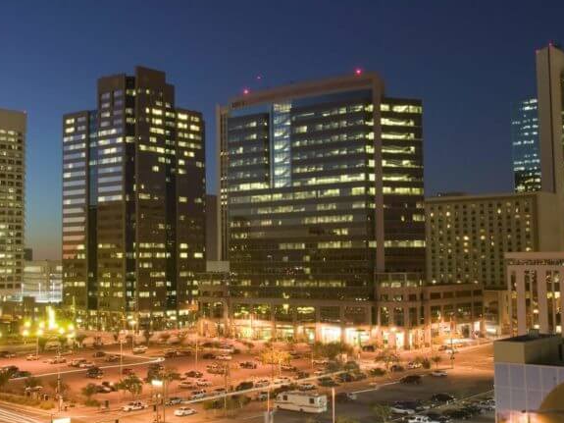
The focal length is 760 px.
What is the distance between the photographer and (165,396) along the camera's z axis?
70776mm

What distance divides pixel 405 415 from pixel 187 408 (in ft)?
64.8

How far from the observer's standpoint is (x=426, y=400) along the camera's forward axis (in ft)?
257

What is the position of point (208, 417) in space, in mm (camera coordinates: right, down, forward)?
(-6676, 18512, 67948)

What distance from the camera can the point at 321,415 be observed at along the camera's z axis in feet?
229

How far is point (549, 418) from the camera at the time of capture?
47.9m

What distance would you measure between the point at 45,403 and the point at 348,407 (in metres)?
29.3

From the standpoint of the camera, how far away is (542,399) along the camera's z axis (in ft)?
158

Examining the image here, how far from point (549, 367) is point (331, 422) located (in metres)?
23.4

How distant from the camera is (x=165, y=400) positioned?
71.4m

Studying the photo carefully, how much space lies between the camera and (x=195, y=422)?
2582 inches

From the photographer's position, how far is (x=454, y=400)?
78491 mm

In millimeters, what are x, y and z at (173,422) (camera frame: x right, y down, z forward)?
(-9503, 18328, 65370)

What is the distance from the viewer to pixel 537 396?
48.4 m

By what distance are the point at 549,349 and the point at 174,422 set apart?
31524 millimetres

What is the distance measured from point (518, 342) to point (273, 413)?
1080 inches

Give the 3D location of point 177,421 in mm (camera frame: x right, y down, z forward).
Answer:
(-9234, 18381, 65904)

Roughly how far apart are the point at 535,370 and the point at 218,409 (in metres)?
32.7
